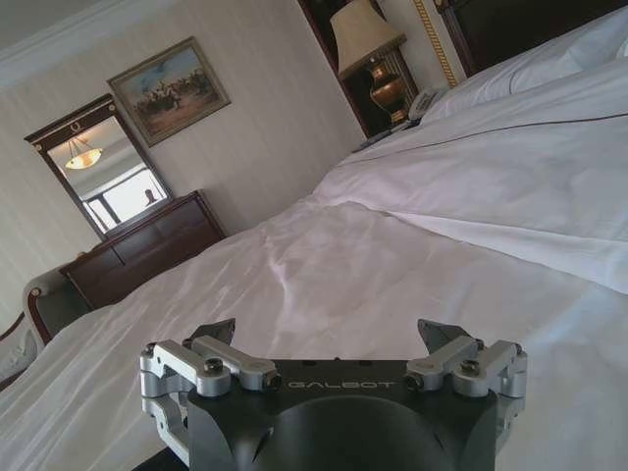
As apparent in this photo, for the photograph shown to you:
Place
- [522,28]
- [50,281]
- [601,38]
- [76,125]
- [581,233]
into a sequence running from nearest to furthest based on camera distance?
[581,233] → [601,38] → [522,28] → [50,281] → [76,125]

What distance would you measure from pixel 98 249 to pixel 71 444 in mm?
2626

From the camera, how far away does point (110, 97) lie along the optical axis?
9.999 feet

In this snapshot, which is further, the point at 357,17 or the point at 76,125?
the point at 76,125

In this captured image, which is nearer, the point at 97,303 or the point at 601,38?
the point at 601,38

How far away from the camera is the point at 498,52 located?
1.618 m

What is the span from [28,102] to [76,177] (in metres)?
0.651

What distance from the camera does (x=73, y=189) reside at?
3.090 m

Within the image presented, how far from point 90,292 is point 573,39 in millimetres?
3093

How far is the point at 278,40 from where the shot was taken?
3284 mm

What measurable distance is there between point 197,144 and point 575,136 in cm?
319.3

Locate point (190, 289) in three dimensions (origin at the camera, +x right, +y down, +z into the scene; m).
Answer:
(-0.307, 0.134, 0.991)

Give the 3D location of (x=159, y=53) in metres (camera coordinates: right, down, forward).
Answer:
(-1.226, -1.510, 3.111)

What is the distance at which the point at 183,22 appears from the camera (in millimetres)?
3114

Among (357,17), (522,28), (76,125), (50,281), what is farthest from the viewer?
(76,125)

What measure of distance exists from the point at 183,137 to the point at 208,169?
0.331m

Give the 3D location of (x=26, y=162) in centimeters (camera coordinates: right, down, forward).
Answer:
(-225.3, -60.4, 302.2)

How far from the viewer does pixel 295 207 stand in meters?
1.471

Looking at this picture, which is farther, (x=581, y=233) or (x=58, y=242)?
(x=58, y=242)

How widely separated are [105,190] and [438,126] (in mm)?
3008

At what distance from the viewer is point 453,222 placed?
468 mm

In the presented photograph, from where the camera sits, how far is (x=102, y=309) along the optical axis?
4.863 ft

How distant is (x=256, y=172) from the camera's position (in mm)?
3405
